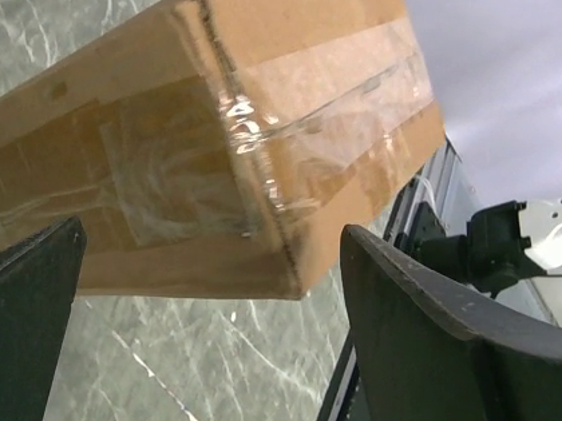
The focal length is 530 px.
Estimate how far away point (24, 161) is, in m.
0.220
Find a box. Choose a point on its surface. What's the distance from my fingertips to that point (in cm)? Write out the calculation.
Where the fingertips would meet: at (208, 234), depth ≈ 14.9 cm
Box: at (248, 120), depth ≈ 15.6 cm
Ahead = object depth − fingertip depth = 15.6 − 14.9 = 0.7 cm
Right of the fingertips ≈ 1.1 cm
Down from the fingertips ≈ -3.3 cm
Straight-line distance = √(ahead² + right² + down²) = √(0.7² + 1.1² + (-3.3)²) = 3.5 cm
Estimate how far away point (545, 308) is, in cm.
104.3
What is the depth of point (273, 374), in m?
0.447
